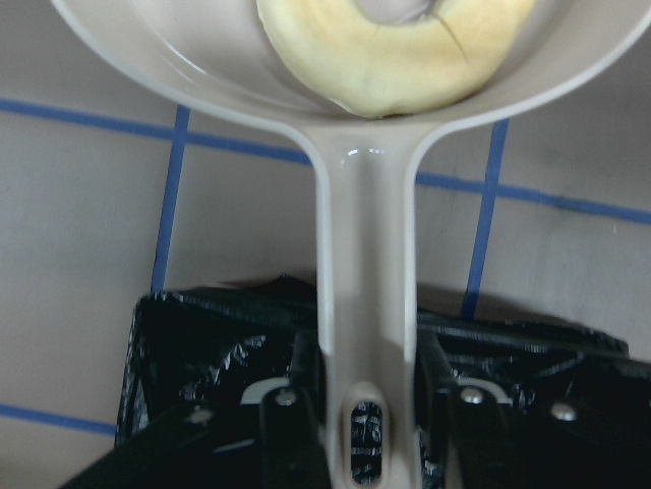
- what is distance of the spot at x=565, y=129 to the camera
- 0.362m
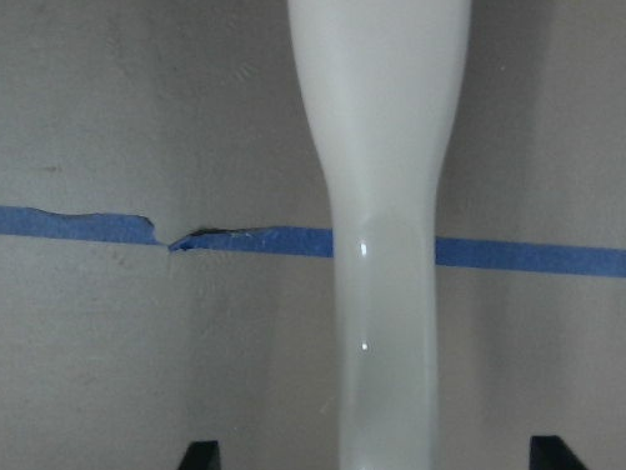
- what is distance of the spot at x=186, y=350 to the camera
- 0.207m
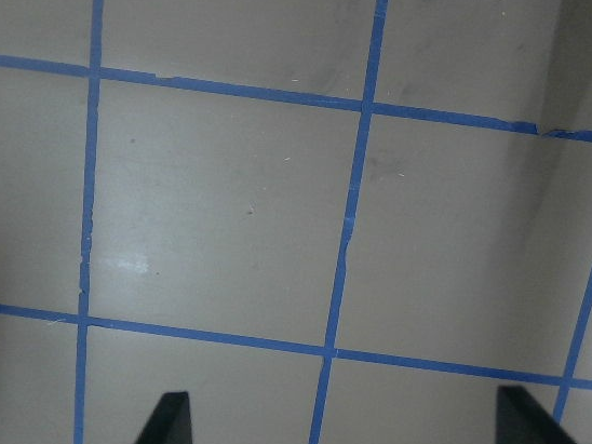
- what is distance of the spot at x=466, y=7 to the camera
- 0.424m
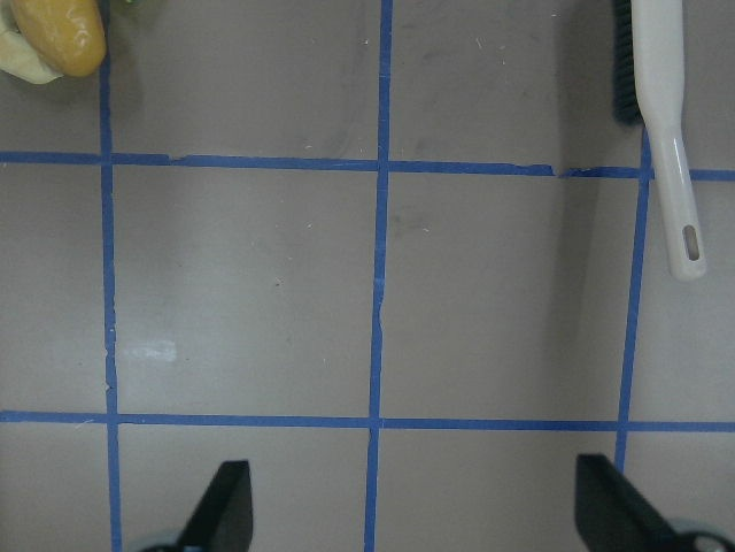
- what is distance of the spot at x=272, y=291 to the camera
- 0.486m
